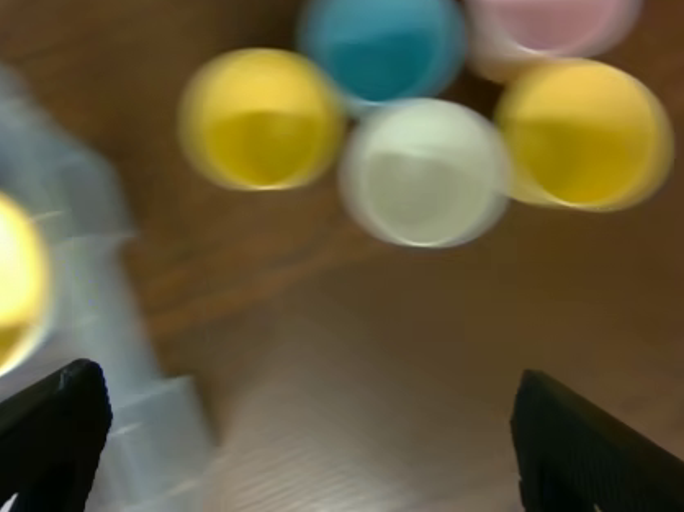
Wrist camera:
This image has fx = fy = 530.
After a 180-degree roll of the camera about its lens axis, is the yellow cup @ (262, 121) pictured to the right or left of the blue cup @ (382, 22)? right
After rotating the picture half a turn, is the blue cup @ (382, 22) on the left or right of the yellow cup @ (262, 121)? left
